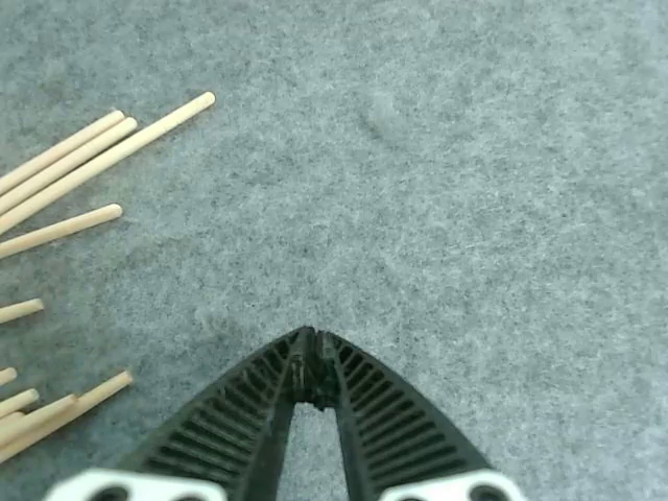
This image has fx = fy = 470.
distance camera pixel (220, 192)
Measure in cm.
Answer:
18.9 cm
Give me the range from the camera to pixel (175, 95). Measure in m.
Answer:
0.211 m
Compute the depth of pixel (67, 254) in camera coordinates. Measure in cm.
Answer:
18.2 cm
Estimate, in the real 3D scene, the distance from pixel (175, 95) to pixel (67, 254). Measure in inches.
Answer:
3.3 in
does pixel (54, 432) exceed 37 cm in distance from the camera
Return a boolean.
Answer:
False
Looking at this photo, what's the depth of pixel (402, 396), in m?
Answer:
0.101 m
